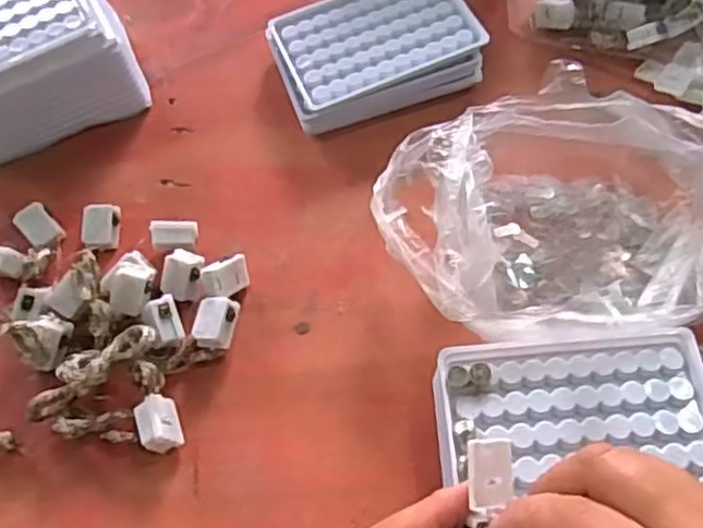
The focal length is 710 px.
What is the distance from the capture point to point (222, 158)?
0.487m

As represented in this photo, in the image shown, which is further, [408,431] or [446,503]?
[408,431]

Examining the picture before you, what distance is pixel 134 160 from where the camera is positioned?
1.614 feet

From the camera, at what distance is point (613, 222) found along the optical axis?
0.427 meters

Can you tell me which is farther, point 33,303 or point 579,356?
point 33,303

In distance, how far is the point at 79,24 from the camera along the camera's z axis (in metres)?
0.457

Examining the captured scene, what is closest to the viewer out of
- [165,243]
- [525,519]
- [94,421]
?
[525,519]

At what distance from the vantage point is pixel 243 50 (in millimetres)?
531

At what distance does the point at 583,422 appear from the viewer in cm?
34.0

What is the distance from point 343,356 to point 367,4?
0.845 ft

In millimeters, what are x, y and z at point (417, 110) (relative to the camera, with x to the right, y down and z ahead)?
(48, -108, 494)

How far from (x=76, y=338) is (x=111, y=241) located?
6.4 cm

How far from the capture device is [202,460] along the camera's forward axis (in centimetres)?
38.4

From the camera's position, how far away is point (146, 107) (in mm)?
511

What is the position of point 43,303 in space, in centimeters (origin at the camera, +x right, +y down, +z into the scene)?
(-17.2, 2.2, 41.6)

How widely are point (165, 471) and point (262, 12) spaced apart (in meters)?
0.347

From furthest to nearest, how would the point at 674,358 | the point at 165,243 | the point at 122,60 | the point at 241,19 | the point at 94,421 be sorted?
the point at 241,19 → the point at 122,60 → the point at 165,243 → the point at 94,421 → the point at 674,358

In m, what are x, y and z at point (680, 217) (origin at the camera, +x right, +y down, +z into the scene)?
(0.196, -0.028, 0.409)

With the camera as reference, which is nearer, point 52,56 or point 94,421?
point 94,421

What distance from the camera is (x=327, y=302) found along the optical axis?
422mm

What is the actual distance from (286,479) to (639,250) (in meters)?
0.238

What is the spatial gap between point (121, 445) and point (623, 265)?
0.297m

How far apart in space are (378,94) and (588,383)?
0.237 meters
